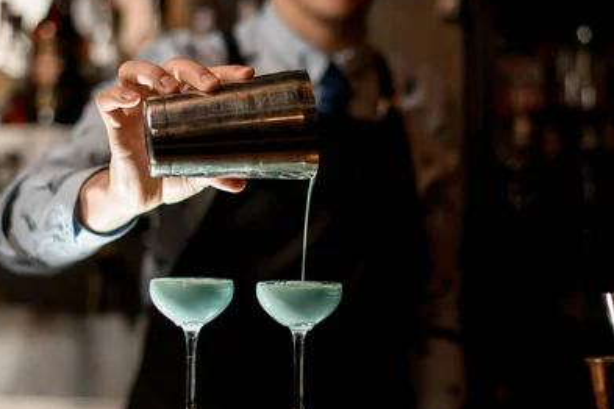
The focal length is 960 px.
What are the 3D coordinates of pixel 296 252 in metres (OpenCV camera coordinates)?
(-0.02, 0.10, 2.05)

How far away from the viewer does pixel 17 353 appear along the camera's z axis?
2.86m

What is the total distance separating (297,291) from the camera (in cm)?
123

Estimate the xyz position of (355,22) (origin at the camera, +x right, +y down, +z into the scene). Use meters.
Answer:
(0.11, -0.42, 2.20)

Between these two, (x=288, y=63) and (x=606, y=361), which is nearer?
(x=606, y=361)

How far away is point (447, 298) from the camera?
2.51 metres

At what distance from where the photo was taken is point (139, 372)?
200 centimetres

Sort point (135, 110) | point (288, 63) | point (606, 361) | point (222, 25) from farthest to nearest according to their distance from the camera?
point (222, 25) → point (288, 63) → point (135, 110) → point (606, 361)

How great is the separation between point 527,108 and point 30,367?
1.61 m

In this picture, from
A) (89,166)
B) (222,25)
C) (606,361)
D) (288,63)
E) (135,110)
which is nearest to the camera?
(606,361)

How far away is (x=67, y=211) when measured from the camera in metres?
1.52

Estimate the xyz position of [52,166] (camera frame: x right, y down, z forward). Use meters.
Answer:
(-0.47, -0.07, 1.77)

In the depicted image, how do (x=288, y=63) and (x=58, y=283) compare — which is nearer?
(x=288, y=63)

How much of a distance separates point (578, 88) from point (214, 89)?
5.75 ft

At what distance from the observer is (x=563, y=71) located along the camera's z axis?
2.69 metres

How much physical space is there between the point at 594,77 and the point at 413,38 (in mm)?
555

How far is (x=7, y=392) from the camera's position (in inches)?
112

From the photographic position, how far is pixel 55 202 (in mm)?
1539

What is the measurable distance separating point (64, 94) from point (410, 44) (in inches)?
40.7

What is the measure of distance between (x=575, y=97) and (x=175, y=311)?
5.57 feet

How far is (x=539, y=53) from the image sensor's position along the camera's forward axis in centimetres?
268

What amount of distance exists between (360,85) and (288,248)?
49cm

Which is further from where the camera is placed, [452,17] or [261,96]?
[452,17]
